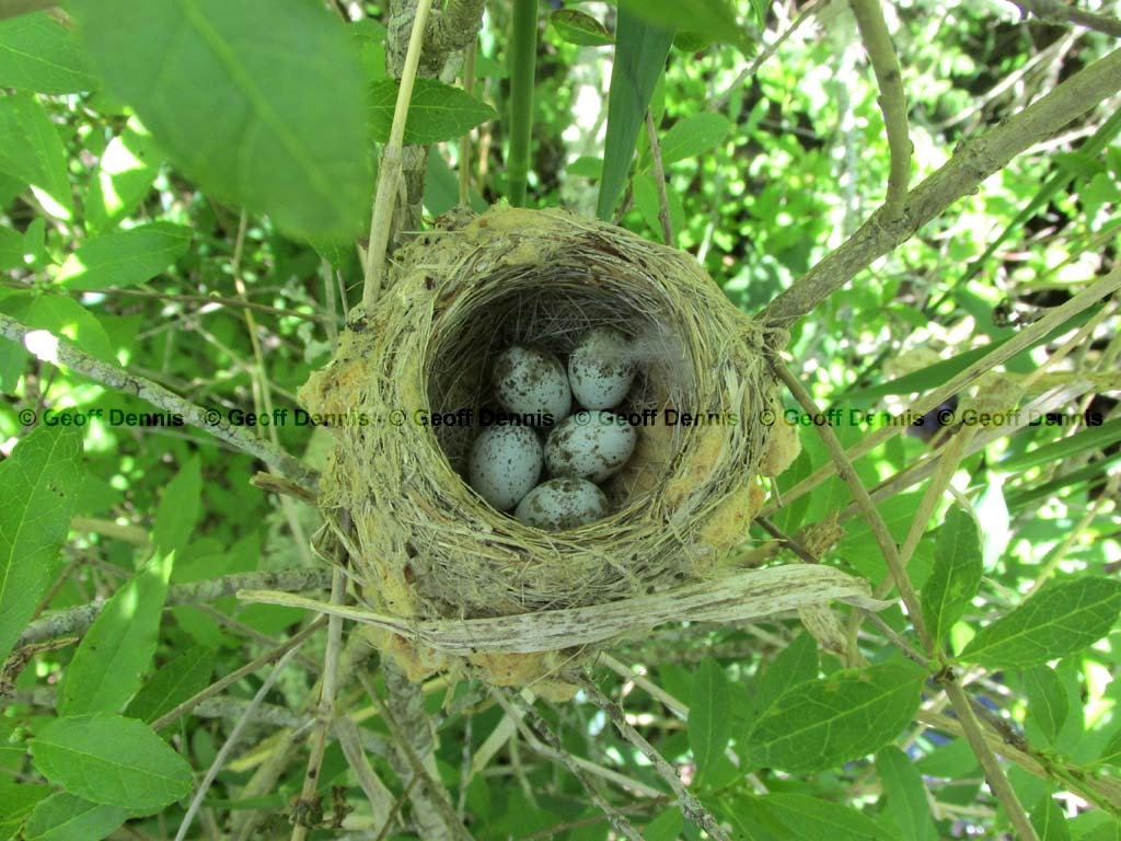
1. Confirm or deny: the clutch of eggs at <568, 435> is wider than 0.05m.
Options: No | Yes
No
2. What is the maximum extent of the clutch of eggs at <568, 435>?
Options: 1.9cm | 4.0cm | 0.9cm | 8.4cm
4.0cm
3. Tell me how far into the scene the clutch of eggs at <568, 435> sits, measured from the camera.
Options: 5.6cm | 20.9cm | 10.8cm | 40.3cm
20.9cm
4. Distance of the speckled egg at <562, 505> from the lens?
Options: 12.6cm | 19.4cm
19.4cm
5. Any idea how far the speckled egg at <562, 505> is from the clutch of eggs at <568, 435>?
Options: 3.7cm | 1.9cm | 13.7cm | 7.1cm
1.9cm
